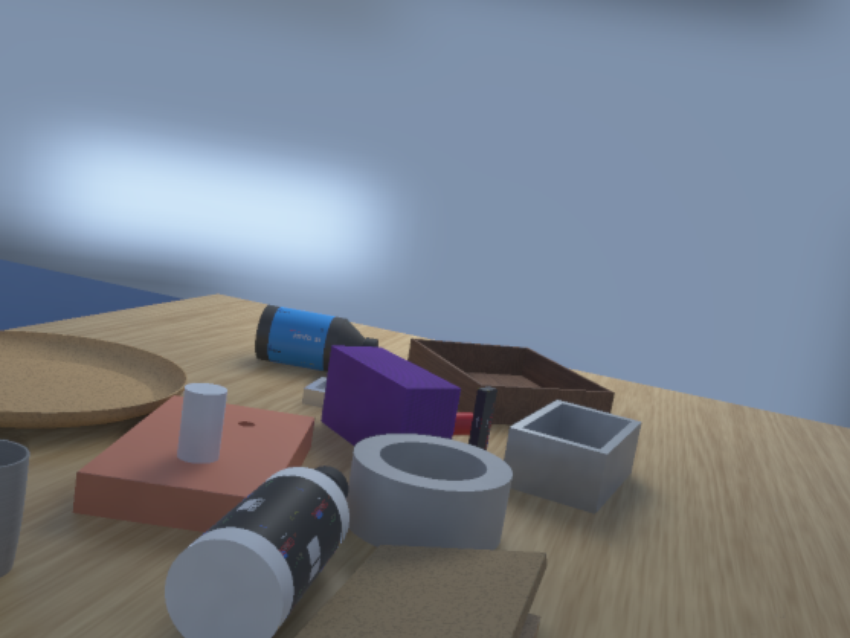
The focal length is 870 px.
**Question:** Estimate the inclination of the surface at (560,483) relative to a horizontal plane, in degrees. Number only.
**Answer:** 90

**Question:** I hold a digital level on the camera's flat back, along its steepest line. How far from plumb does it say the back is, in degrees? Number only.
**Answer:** 10

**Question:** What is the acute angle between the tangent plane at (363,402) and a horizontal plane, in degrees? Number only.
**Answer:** 90

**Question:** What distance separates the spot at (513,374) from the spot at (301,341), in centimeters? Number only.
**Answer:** 29.9

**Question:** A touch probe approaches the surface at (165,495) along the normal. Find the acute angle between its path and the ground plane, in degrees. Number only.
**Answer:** 0

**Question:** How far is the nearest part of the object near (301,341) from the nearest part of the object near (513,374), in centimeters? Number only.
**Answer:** 5.4

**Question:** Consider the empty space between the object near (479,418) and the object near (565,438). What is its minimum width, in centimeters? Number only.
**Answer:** 2.8

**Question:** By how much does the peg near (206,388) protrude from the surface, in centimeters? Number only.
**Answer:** 4.8

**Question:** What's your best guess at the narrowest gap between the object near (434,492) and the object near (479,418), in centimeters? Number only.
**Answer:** 8.6

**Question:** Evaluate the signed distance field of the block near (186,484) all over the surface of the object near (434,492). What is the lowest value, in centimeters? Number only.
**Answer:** 4.4

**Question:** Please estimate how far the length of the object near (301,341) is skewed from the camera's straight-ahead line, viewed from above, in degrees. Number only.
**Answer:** 84

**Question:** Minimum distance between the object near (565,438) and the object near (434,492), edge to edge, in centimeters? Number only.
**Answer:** 6.6

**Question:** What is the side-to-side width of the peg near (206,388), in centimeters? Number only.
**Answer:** 2.8

